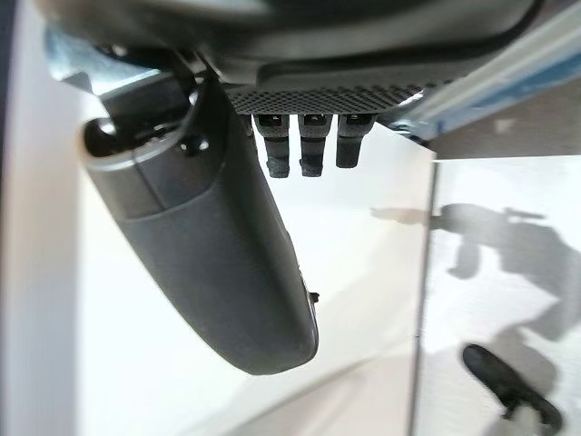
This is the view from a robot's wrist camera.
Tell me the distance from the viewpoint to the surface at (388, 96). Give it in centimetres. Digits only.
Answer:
7.8
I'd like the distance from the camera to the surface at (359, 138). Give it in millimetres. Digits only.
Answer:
155
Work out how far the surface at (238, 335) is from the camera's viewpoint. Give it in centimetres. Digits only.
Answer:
7.5
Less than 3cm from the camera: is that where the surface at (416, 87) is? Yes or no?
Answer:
no
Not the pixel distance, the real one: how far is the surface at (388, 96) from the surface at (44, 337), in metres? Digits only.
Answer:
0.273
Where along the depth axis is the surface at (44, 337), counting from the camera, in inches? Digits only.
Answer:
8.0
